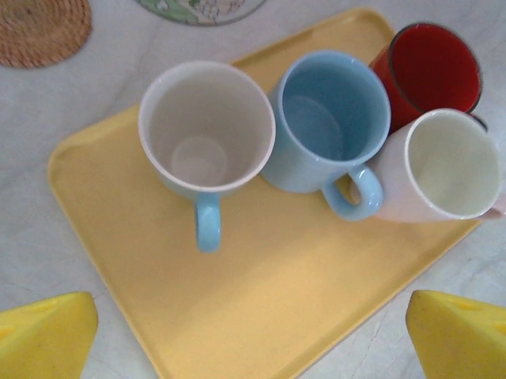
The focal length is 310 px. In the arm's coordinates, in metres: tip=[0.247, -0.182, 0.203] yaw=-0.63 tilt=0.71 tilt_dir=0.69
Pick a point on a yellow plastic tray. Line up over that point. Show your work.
Yellow plastic tray: at (255, 309)
Where the gripper would land: (204, 279)
Gap right in the image ~ 0.045 m
Gap up in the image ~ -0.026 m
Image right, in the arm's axes = (cos(yaw), sin(yaw)) = (cos(-0.63), sin(-0.63)) = (0.808, -0.589)
Image up, in the arm's axes = (-sin(yaw), cos(yaw)) = (0.589, 0.808)
Move = gap right * image right + gap up * image up = 0.045 * (0.808, -0.589) + (-0.026) * (0.589, 0.808) = (0.021, -0.048) m
New position = tip + move = (0.247, -0.182) + (0.021, -0.048) = (0.268, -0.230) m
Distance to move = sqrt(0.021**2 + (-0.048)**2) = 0.052 m
Already lined up (within 0.02 m)? 0.052 >= 0.02, so no
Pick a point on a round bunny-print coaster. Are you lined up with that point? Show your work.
Round bunny-print coaster: at (194, 12)
Where the gripper would land: (204, 279)
Gap right in the image ~ -0.018 m
Gap up in the image ~ 0.263 m
Image right, in the arm's axes = (cos(yaw), sin(yaw)) = (cos(-0.63), sin(-0.63)) = (0.808, -0.589)
Image up, in the arm's axes = (-sin(yaw), cos(yaw)) = (0.589, 0.808)
Move = gap right * image right + gap up * image up = -0.018 * (0.808, -0.589) + 0.263 * (0.589, 0.808) = (0.140, 0.223) m
New position = tip + move = (0.247, -0.182) + (0.140, 0.223) = (0.387, 0.041) m
Distance to move = sqrt(0.140**2 + 0.223**2) = 0.263 m
Lined up (within 0.02 m)? 0.263 >= 0.02, so no
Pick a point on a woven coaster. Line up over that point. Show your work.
Woven coaster: at (43, 31)
Where the gripper would land: (204, 279)
Gap right in the image ~ -0.151 m
Gap up in the image ~ 0.218 m
Image right, in the arm's axes = (cos(yaw), sin(yaw)) = (cos(-0.63), sin(-0.63)) = (0.808, -0.589)
Image up, in the arm's axes = (-sin(yaw), cos(yaw)) = (0.589, 0.808)
Move = gap right * image right + gap up * image up = -0.151 * (0.808, -0.589) + 0.218 * (0.589, 0.808) = (0.006, 0.265) m
New position = tip + move = (0.247, -0.182) + (0.006, 0.265) = (0.253, 0.083) m
Distance to move = sqrt(0.006**2 + 0.265**2) = 0.265 m
Already lined up (within 0.02 m)? 0.265 >= 0.02, so no
